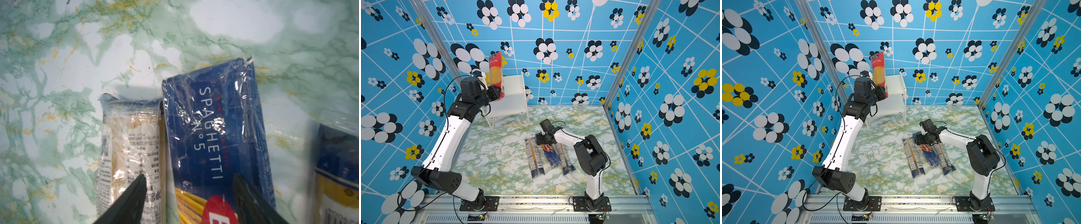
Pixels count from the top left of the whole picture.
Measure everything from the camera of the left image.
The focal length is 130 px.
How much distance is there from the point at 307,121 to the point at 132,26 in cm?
19.9

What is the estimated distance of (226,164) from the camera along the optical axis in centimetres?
9.2

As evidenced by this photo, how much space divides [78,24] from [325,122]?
0.30 meters

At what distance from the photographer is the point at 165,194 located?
0.13 meters

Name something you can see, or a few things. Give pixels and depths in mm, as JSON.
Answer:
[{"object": "dark blue Barilla box", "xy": [213, 116], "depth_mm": 92}]

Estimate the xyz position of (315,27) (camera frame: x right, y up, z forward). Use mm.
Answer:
(101, 61, 101)

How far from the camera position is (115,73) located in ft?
0.52

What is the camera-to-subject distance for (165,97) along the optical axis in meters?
0.10

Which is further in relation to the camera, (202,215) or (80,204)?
(80,204)

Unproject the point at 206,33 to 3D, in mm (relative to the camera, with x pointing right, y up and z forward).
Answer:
(18, 71, 126)

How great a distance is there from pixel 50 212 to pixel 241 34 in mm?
367

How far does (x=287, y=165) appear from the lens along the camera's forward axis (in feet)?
0.36

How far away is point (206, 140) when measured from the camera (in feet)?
0.31

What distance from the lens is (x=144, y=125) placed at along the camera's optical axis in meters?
0.12

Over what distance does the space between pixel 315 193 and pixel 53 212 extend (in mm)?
350

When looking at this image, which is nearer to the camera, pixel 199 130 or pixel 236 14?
pixel 199 130

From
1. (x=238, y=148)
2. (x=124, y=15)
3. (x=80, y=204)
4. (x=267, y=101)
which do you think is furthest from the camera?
(x=80, y=204)

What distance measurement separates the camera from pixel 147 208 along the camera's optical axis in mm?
119
